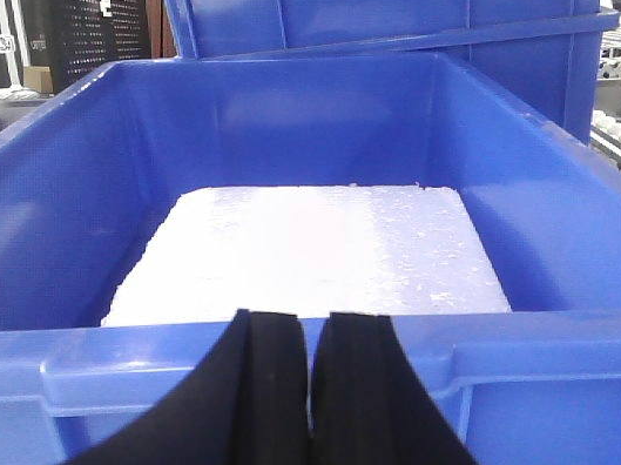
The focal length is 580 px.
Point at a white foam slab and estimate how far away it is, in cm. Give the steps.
Location: (308, 251)
Edge pixels: (141, 258), (481, 245)
Apparent size = √((481 - 141)² + (258 - 245)²) = 340 px
Actual size ≈ 24.6 cm
Depth = focal length × actual size / apparent size = 580 × 24.6 / 340 = 42.0 cm
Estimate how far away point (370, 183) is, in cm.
63.5
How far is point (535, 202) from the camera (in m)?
0.341
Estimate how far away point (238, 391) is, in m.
0.089
